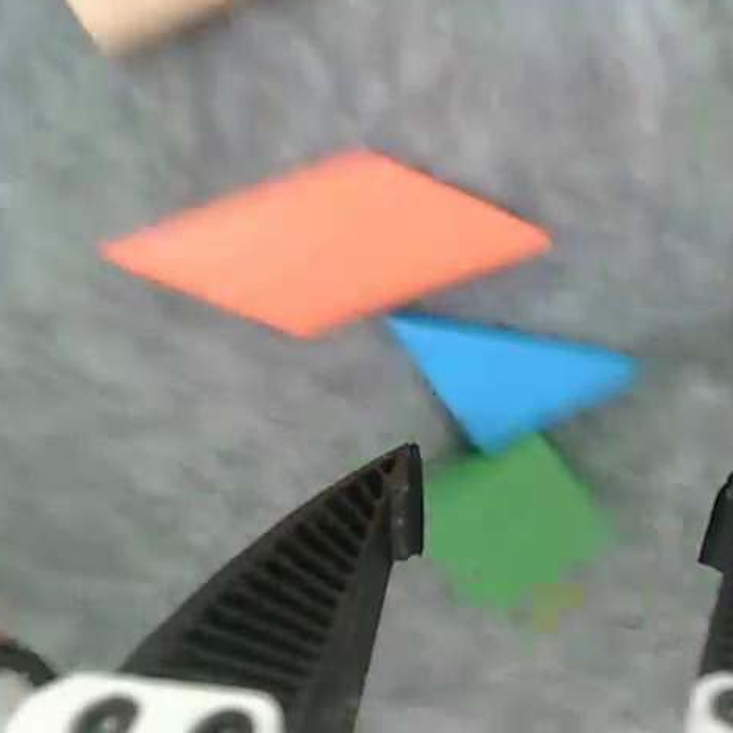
<question>check: width of the green square < 2 centimetres? True or false?</question>
<answer>False.</answer>
<question>Which of the orange parallelogram or the green square is the shorter distance from the camera?</question>
<answer>The orange parallelogram.</answer>
<question>What's the depth of the blue triangle in this frame? A rough figure will do. Write numbers in words.</question>
<answer>Fourteen centimetres.</answer>
